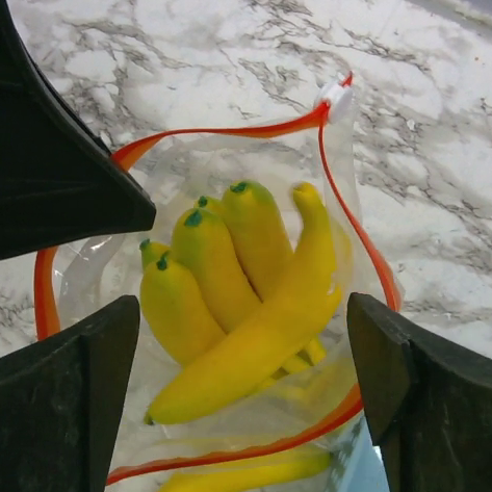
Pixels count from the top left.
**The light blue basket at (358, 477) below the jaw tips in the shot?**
yes

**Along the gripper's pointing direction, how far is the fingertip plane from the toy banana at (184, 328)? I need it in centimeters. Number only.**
2.1

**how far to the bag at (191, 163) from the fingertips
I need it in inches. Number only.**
11.0

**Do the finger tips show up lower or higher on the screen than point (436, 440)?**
higher

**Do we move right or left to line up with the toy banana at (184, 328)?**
left

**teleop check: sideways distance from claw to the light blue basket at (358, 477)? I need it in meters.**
0.066 to the right

